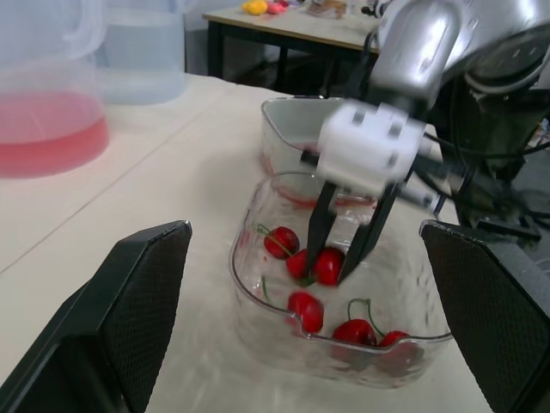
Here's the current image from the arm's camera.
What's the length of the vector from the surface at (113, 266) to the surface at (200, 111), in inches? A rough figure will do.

21 in

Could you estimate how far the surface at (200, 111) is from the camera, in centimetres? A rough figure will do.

57 cm

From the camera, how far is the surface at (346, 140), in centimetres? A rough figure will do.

16 cm

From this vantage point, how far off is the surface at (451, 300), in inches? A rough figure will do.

3 in

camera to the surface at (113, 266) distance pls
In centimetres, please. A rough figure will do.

7 cm

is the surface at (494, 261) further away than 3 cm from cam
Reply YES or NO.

YES

